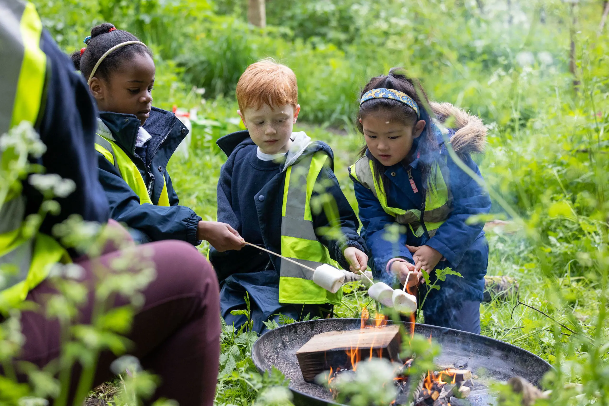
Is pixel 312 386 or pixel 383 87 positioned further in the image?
pixel 383 87

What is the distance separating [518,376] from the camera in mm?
1924

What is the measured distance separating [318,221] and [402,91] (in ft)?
2.44

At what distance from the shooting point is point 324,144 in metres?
2.76

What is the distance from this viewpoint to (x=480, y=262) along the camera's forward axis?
278cm

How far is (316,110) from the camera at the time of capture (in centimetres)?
724

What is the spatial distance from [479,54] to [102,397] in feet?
26.1

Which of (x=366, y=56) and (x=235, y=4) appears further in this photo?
(x=235, y=4)

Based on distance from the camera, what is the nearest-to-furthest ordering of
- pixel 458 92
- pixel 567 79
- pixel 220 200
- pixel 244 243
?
pixel 244 243 < pixel 220 200 < pixel 567 79 < pixel 458 92

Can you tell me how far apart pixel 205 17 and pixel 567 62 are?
5.98 meters

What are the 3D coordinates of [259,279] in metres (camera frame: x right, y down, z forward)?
(-0.23, 0.39, 2.83)

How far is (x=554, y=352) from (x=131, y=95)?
2.25 meters

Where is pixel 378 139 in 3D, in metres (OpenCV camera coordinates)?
(0.35, -0.30, 2.59)

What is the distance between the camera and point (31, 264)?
4.07ft

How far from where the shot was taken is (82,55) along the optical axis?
2.54 m

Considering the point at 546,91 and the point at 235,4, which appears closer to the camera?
the point at 546,91

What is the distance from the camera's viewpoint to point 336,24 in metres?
11.6

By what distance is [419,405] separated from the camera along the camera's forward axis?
1.87m

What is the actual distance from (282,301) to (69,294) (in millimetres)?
1676

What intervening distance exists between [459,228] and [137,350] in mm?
1697

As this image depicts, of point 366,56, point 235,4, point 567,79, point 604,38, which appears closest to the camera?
point 604,38

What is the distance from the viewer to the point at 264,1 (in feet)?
38.7

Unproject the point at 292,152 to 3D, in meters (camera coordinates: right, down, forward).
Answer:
(-0.06, -0.25, 2.71)
